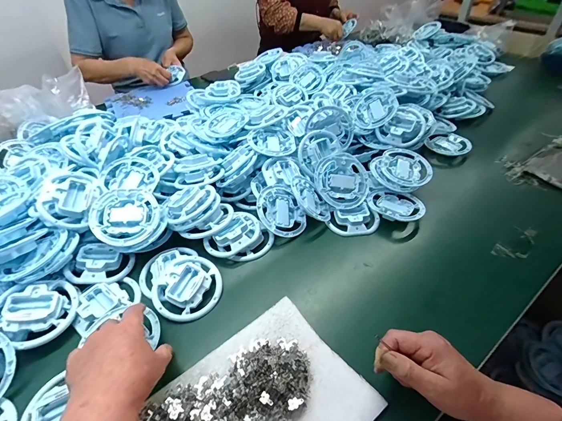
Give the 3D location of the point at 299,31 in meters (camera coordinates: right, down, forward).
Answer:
(0.086, -0.825, 1.393)

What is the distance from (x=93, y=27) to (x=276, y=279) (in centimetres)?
119.3

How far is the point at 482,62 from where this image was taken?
1011 mm

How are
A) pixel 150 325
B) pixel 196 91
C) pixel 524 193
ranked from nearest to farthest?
pixel 150 325
pixel 524 193
pixel 196 91

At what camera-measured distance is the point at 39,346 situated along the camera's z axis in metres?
0.425

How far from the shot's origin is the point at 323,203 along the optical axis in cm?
61.6

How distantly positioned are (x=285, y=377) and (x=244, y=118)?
55.7cm

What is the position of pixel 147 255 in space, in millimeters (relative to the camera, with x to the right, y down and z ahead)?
(-242, 82, 549)

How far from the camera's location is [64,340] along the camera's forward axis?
43.9 centimetres

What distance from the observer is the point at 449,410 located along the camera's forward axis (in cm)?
31.6

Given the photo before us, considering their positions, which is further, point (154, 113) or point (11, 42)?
point (11, 42)

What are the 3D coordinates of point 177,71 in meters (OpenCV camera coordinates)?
(-0.396, -0.531, 1.158)

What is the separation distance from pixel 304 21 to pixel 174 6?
55.3 cm

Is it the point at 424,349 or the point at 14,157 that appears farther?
the point at 14,157

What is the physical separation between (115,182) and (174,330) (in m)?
0.317

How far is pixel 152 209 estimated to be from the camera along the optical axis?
528mm

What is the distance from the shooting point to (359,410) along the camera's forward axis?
13.93 inches

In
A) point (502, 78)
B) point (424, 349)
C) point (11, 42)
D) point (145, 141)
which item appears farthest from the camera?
point (11, 42)

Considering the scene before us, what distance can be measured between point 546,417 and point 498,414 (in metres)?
0.041

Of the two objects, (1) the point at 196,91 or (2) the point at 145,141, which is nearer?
(2) the point at 145,141

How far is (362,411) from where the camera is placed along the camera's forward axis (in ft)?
1.157

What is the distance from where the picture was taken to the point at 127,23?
3.770ft

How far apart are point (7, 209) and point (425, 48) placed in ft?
4.504
